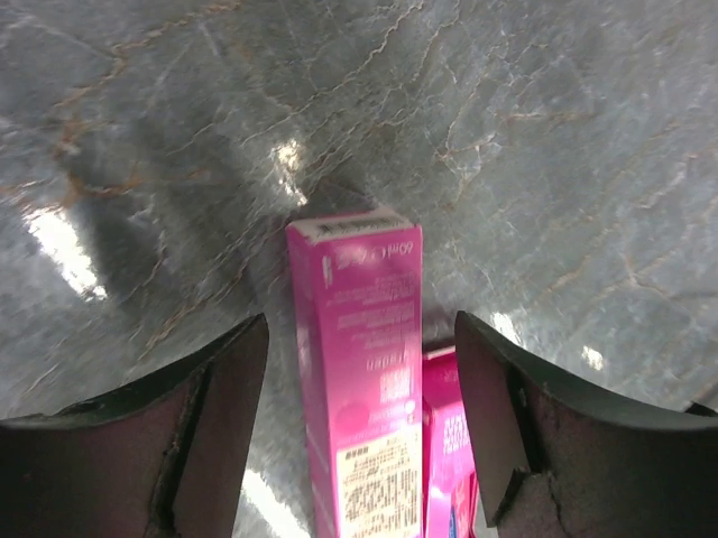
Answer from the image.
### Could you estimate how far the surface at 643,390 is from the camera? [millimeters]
284mm.

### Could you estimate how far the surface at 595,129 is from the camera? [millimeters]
202mm.

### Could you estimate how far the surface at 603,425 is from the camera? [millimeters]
56mm.

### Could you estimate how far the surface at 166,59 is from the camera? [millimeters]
125mm.

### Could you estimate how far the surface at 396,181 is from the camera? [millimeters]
167mm.

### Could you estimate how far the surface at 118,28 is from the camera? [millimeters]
119mm.

